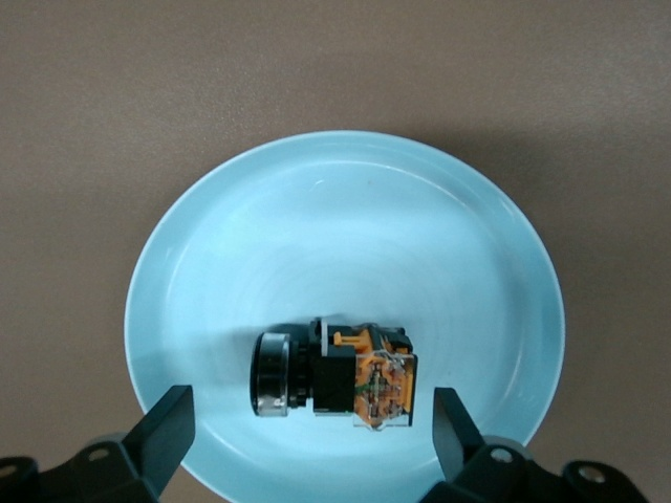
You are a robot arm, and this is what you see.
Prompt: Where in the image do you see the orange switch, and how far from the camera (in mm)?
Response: column 362, row 376, 163 mm

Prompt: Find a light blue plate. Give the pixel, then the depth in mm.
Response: column 346, row 232, 176 mm

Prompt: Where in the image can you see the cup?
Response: Can't see any cup

